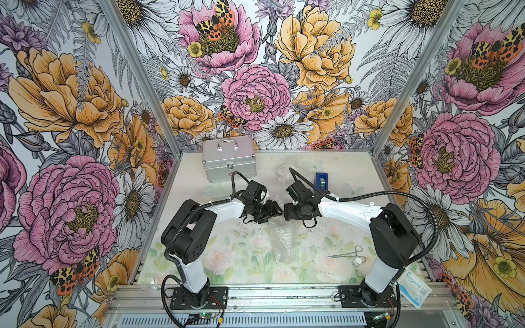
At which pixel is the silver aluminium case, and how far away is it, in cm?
(221, 157), 99.8 cm
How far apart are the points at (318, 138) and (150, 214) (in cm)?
97.4
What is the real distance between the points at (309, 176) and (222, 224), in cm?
52.0
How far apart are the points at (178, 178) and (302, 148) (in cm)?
72.8
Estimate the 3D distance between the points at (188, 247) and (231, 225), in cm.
46.6
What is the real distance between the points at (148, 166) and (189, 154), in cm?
28.5
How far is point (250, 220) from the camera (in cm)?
82.0
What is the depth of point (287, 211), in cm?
82.1
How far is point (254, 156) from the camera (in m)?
1.002
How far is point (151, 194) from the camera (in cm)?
100.6
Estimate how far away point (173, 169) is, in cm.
121.3
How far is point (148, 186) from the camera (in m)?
0.980
